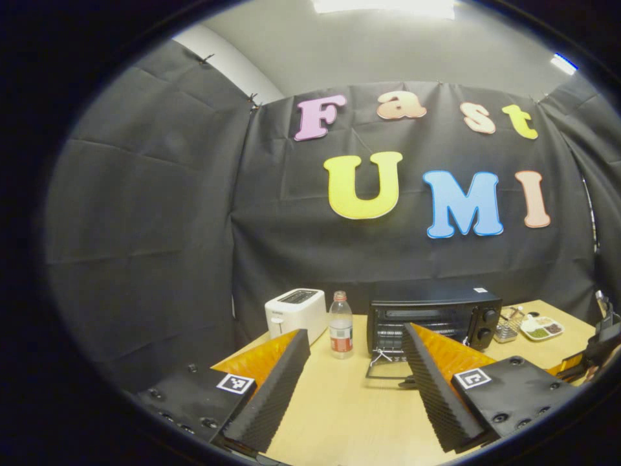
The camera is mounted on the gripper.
**Question:** Tell me how far into the scene the black electric oven at <432, 318> sits, measured from the camera. [centimeters] Round it. Write numbers in words.
**Answer:** fifty-six centimetres

**Question:** Checking: how far is the black electric oven at <432, 318> from the plastic bottle at <341, 325> (centimeters)? Round it. Write numbers in words.
**Answer:** thirty-four centimetres

**Question:** Estimate the distance between the camera and the white toaster at <296, 311>. [centimeters] Round it. Write numbers in words.
**Answer:** fifty-five centimetres

